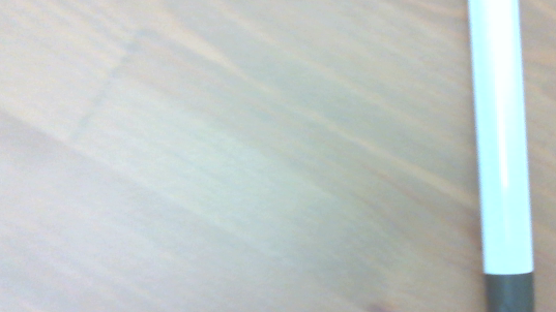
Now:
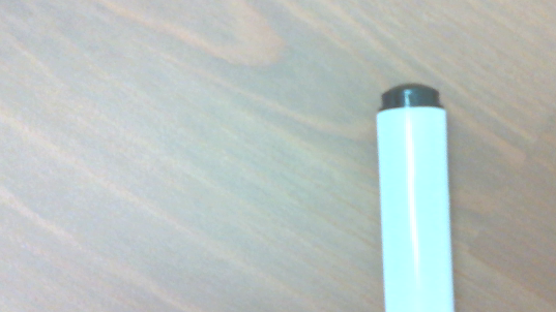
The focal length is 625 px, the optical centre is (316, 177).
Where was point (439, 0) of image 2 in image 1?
out of view
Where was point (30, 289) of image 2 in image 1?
[253, 129]
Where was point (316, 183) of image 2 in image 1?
[436, 50]
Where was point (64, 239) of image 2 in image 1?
[272, 95]
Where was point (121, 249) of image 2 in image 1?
[310, 100]
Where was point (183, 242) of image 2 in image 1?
[350, 94]
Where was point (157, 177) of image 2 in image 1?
[330, 51]
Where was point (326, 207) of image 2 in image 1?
[444, 66]
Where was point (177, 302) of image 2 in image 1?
[349, 134]
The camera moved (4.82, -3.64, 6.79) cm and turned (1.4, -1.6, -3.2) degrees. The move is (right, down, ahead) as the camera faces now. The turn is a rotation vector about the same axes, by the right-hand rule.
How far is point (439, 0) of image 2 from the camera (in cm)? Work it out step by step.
Same point in image 1: out of view, so can't triangulate
Depth by eye ~ 14.5 cm
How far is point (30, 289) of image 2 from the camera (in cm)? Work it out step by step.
Same point in image 1: (253, 129)
Lens distortion: small
Without the rotation = (253, 129) rotated by (-1.4, 1.6, 3.2) degrees = (273, 141)
Parallax in x = 273 - 30 = 243 px
Pixels from centre = 273 - 316 = -43 px
Depth = (focal length * move right - pixels from centre * move ahead) / parallax = (625 * 4.82 - (-43) * 6.79) / 243 = (3012.5 - (-291.97)) / 243 = 3304.47 / 243 = 13.6 cm
